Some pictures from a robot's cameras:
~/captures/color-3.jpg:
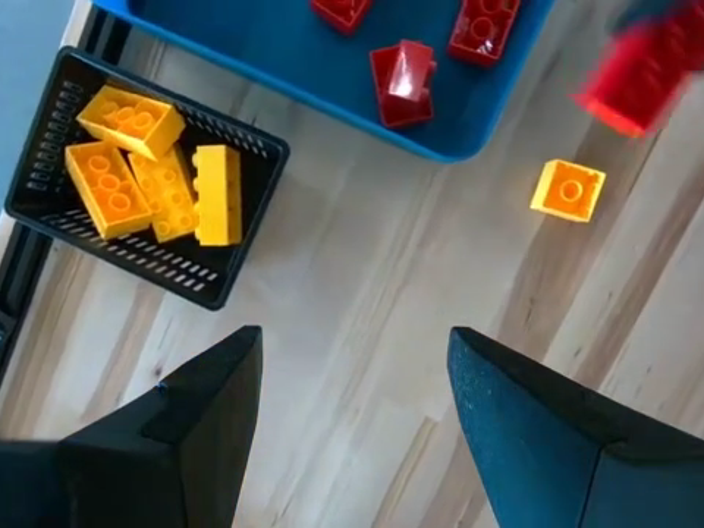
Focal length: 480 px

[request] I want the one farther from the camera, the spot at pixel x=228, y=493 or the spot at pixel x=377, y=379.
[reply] I'd go with the spot at pixel x=377, y=379.
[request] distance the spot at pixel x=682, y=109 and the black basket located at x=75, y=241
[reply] Estimated: 15.9 inches.
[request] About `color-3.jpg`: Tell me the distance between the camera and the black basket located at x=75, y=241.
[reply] I'd estimate 11.3 inches.
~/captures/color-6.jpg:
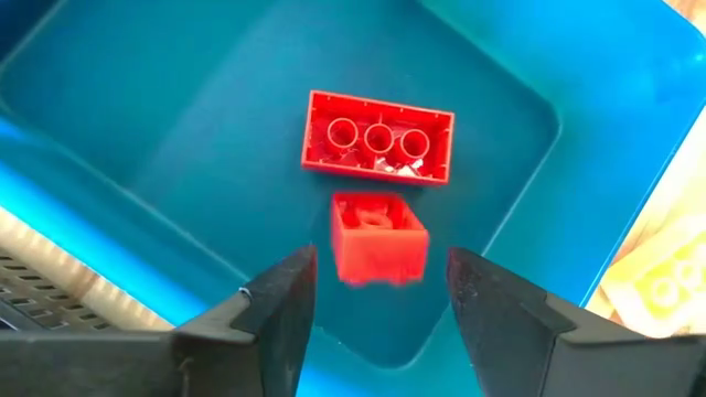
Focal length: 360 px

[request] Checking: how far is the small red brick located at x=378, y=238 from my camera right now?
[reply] Looks like 5.0 inches.
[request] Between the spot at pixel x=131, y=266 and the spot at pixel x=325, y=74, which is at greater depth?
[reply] The spot at pixel x=325, y=74, by depth.
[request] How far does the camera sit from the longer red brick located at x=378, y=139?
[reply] Roughly 6.4 inches from the viewpoint.
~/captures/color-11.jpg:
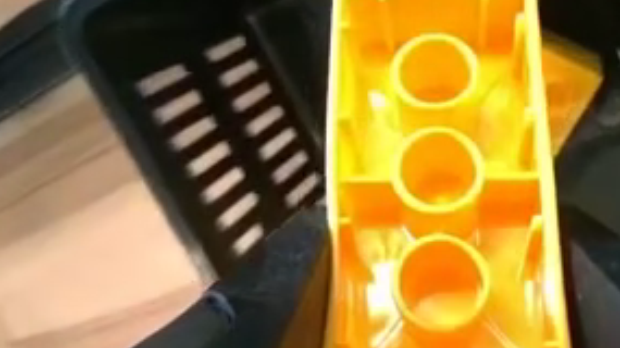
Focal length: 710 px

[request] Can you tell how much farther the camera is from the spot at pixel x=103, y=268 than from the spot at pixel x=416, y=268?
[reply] About 6.0 inches.
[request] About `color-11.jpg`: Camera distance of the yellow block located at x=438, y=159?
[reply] 3.9 inches or so.
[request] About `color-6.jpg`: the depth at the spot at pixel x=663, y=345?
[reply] Its depth is about 1.5 inches.
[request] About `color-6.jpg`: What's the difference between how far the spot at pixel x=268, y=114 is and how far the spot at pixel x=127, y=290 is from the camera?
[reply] Approximately 2.8 inches.
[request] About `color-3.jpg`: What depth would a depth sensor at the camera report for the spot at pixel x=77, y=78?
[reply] Depth: 11.5 inches.
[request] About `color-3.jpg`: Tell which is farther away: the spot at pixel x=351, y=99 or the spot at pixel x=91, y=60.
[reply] The spot at pixel x=351, y=99 is more distant.
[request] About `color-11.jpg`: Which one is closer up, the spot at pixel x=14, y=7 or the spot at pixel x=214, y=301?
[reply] It's the spot at pixel x=214, y=301.
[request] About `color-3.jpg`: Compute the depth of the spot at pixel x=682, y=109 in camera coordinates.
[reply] Approximately 12.9 inches.
